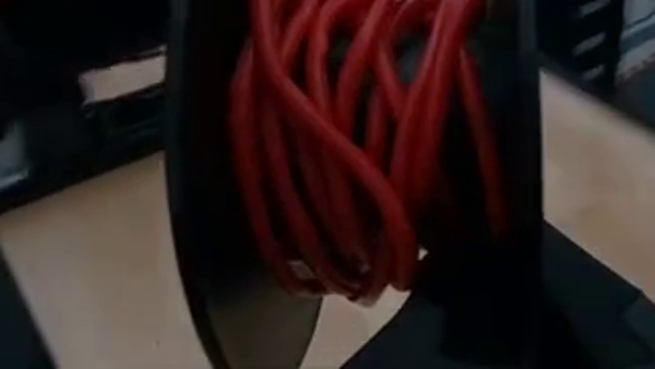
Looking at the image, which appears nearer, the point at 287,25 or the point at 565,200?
the point at 287,25

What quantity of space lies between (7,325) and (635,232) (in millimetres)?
383

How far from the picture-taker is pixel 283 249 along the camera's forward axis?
0.10 m

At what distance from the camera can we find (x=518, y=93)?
0.08 metres

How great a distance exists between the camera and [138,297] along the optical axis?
429 mm

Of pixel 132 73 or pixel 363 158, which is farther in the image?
pixel 132 73

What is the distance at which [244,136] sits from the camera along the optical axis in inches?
3.85

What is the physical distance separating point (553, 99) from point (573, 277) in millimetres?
464

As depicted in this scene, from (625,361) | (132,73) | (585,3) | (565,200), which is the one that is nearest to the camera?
(625,361)

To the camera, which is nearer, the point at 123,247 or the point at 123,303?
the point at 123,303

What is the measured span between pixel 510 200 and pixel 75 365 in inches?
14.41

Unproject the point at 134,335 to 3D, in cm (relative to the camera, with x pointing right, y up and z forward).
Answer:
(-10.7, -8.5, 40.6)

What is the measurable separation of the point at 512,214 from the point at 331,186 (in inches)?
1.01

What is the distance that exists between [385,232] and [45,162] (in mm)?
477

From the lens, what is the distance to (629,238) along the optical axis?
378 millimetres

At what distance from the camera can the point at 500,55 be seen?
8.2cm

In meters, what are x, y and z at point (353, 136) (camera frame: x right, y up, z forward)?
(0.004, 0.007, 0.092)

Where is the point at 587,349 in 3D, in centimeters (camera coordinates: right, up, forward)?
(2.5, -1.6, 6.2)

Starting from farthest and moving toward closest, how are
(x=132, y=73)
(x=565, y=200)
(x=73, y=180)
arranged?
(x=132, y=73) → (x=73, y=180) → (x=565, y=200)

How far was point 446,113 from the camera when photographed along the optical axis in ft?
0.29

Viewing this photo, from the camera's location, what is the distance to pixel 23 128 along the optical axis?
50.9 centimetres

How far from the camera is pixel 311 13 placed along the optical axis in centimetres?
9.7
